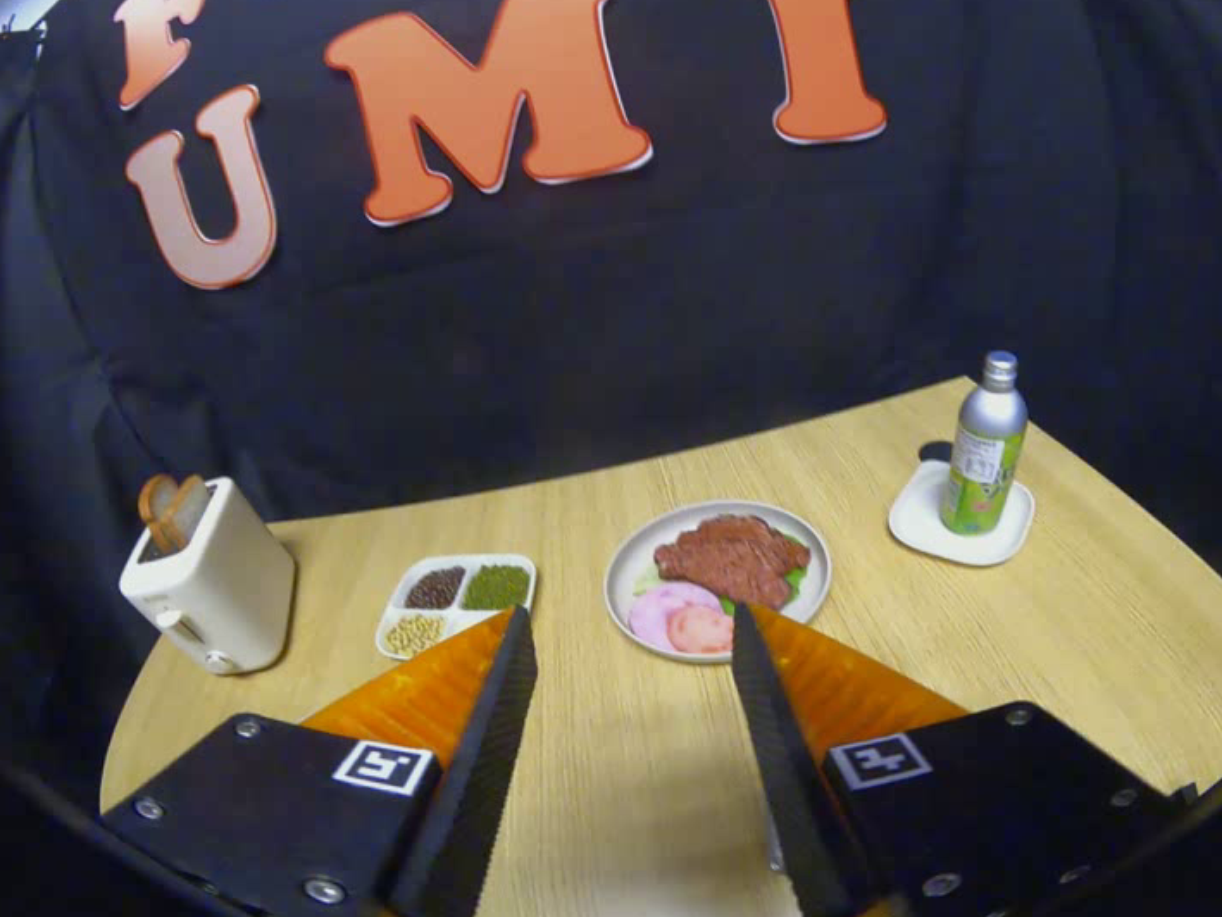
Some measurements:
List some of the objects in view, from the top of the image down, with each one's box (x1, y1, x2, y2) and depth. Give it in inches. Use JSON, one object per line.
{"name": "orange letter", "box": [126, 84, 277, 290], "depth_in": 25.3}
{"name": "green bottle", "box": [941, 350, 1029, 534], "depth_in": 16.3}
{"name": "white divided dish", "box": [888, 460, 1036, 567], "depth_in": 20.2}
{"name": "white toaster", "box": [119, 477, 296, 676], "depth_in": 16.1}
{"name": "round plate", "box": [605, 500, 831, 664], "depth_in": 21.1}
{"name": "cooked meat", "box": [653, 515, 808, 608], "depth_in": 19.1}

